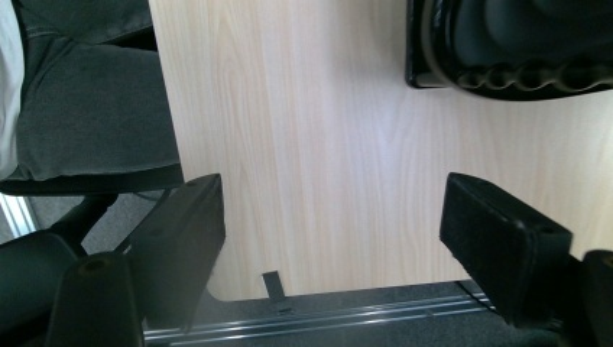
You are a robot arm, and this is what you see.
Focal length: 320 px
[request] How far apart are the point at (x=271, y=211) and the point at (x=224, y=318) in real space, point to point? Use centimetres. Answer in JSON.
[reply] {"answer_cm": 97.1}
[request] Estimate how far from the lens the point at (x=330, y=258) is. Use centimetres. Answer in JSON.
[reply] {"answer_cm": 39.7}
[request] Is the point at (x=528, y=117) more distant from the camera than 21 centimeters? Answer in JSON.
[reply] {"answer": true}
[request] Distance of the point at (x=271, y=211) from the lens? Use centimetres. Answer in JSON.
[reply] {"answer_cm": 37.8}
[request] is the point at (x=224, y=318) nearer to camera compared to the point at (x=171, y=230)
Answer in JSON.
[reply] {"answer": false}
